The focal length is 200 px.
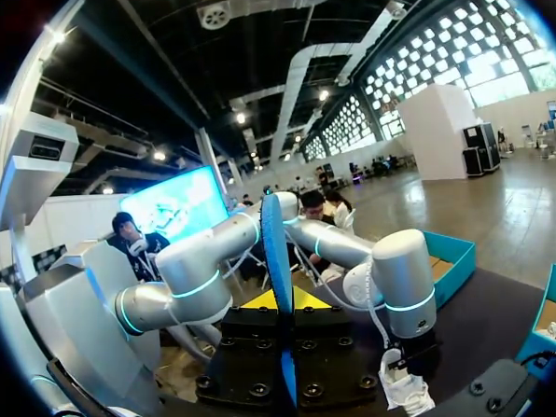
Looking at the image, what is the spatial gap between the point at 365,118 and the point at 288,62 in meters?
3.92

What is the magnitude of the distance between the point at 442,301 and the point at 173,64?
6.28 m

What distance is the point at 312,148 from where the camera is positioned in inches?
312.59

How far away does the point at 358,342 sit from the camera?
52.7 cm

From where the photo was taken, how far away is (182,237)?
174.7 cm

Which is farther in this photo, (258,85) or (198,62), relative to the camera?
(258,85)

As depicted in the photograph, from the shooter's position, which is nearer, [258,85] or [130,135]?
[130,135]

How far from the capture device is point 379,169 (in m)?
7.14

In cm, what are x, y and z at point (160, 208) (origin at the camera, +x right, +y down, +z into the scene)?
(-114.1, -0.9, 167.1)

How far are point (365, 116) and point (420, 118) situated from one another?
2912mm

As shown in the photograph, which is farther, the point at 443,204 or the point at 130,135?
the point at 130,135

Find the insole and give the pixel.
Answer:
(277,257)

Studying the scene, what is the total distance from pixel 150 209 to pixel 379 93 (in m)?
8.25

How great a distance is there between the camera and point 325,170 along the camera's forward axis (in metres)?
7.54

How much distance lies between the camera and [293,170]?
7615 mm

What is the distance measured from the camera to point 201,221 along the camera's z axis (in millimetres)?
1833

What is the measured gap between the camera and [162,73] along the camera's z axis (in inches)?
144.64

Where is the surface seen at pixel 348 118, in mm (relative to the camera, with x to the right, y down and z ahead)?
(2991, -3904, 7476)
